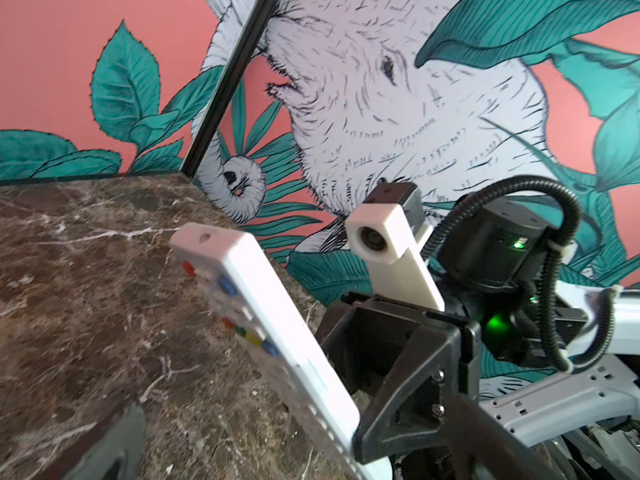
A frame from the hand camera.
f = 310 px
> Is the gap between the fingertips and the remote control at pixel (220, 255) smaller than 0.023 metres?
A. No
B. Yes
A. No
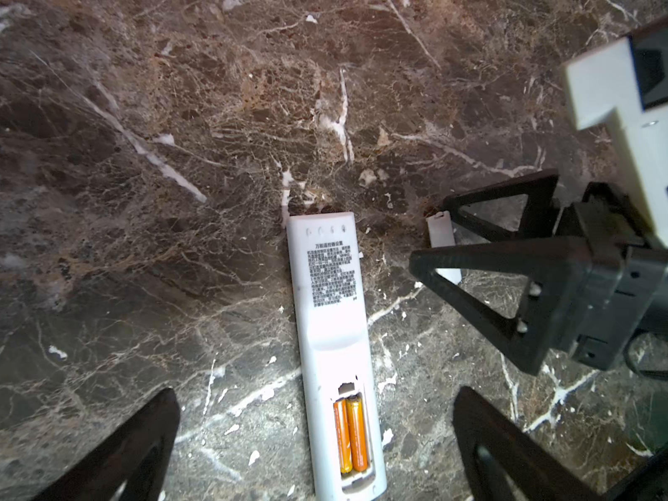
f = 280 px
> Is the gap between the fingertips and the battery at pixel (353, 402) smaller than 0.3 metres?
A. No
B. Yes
B. Yes
